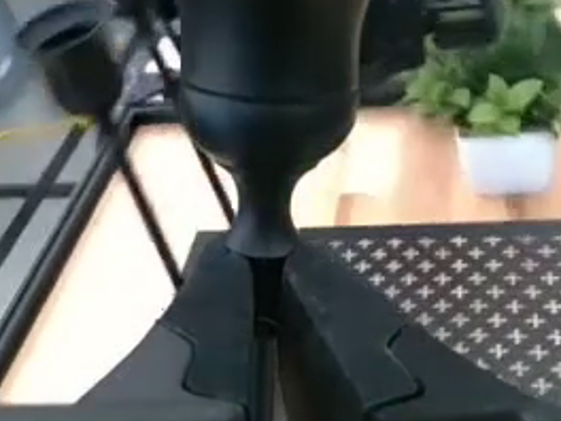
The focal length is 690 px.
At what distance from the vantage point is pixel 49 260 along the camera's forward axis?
2.055ft

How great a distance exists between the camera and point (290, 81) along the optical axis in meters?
0.090

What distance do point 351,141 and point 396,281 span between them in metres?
0.316

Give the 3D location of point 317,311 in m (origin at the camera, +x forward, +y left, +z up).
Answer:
(0.081, -0.004, -0.011)

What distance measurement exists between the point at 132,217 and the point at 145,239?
3.6 cm

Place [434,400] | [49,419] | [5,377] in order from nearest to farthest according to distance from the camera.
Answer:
1. [49,419]
2. [434,400]
3. [5,377]

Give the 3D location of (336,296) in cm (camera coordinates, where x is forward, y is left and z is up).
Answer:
(8.5, -0.6, -1.0)

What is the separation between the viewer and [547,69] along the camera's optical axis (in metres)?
0.473

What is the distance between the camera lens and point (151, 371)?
0.214ft

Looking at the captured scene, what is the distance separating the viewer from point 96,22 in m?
0.248

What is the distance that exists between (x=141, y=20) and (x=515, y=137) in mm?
280

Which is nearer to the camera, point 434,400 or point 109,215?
point 434,400

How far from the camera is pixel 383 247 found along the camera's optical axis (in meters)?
0.374

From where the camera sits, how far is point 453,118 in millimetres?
495

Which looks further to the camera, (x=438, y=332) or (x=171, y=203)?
(x=171, y=203)

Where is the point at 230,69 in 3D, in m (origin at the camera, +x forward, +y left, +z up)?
(0.090, 0.007, 0.019)

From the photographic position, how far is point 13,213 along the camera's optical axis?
218.8 centimetres

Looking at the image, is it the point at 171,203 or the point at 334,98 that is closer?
the point at 334,98

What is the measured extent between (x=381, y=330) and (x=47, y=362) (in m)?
0.532

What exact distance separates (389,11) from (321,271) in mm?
239

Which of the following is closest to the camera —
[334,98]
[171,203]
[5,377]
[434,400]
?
[434,400]

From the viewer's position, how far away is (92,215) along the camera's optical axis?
67.7cm
